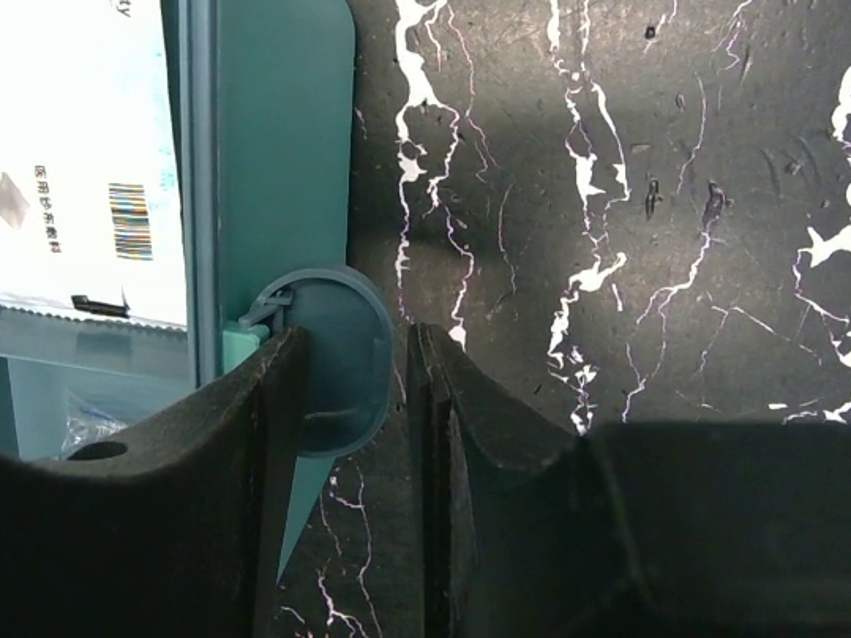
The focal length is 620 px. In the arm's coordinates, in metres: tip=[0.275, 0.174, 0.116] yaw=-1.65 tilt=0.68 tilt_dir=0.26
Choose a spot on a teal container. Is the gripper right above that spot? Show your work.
Teal container: at (258, 29)
Going straight down, the gripper lands at: (354, 334)
Offset right in the image ≈ -0.023 m
Offset up in the image ≈ 0.070 m
Image right, in the arm's axes = (cos(yaw), sin(yaw)) = (cos(-1.65), sin(-1.65)) = (-0.079, -0.997)
Image up, in the arm's axes = (-sin(yaw), cos(yaw)) = (0.997, -0.079)
Move = offset right × image right + offset up × image up = -0.023 × (-0.079, -0.997) + 0.070 × (0.997, -0.079) = (0.072, 0.017) m
Target = tip + move = (0.275, 0.174) + (0.072, 0.017) = (0.347, 0.191) m
Length of the move = √(0.072² + 0.017²) = 0.074 m
Lined up (within 0.02 m)? 0.074 ≥ 0.02, so no
